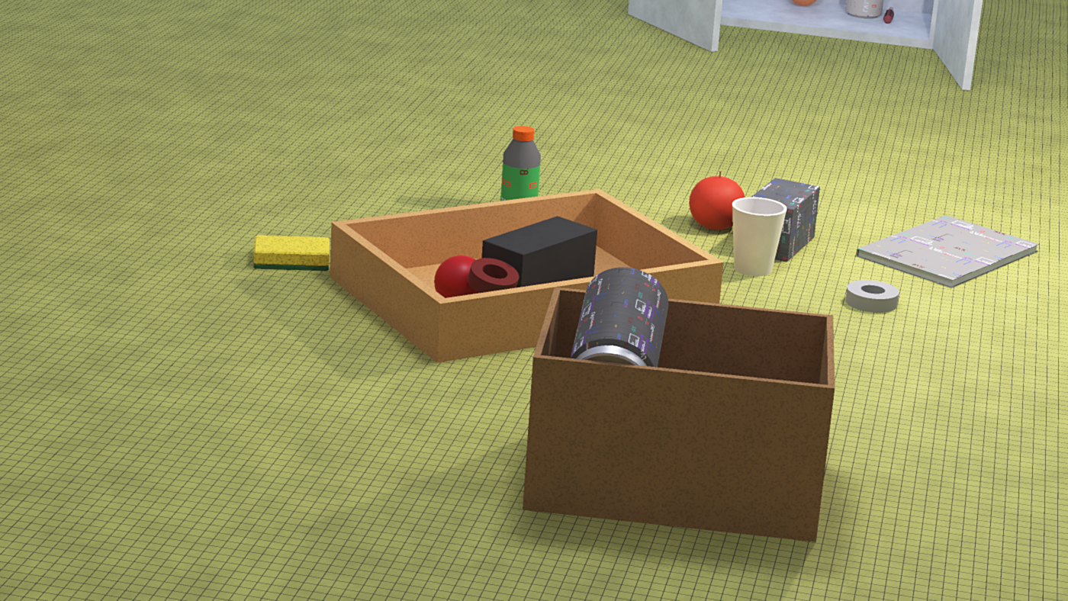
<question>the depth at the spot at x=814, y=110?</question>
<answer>3.74 m</answer>
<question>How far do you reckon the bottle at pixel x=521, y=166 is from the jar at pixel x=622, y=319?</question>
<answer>0.88 m</answer>
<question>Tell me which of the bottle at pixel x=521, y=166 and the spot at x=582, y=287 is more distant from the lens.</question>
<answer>the bottle at pixel x=521, y=166</answer>
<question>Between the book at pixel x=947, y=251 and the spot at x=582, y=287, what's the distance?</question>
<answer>0.64 m</answer>
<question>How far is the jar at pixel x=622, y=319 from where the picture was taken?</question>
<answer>2.26 m</answer>
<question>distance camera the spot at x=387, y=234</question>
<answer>2.88 m</answer>
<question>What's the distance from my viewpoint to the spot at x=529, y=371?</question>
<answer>2.63 m</answer>
